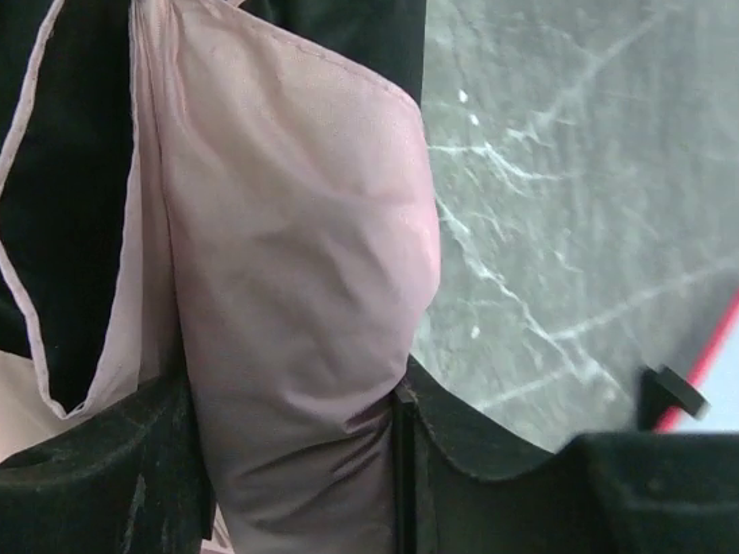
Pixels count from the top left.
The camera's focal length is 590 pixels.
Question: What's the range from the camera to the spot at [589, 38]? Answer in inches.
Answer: 10.6 in.

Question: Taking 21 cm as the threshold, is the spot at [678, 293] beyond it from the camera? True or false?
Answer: True.

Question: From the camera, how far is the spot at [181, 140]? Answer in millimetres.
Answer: 94 mm.

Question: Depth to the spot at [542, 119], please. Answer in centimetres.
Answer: 25.4 cm.

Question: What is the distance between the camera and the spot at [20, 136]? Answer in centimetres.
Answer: 8.4 cm.

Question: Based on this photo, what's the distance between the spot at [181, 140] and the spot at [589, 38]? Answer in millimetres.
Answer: 233 mm.

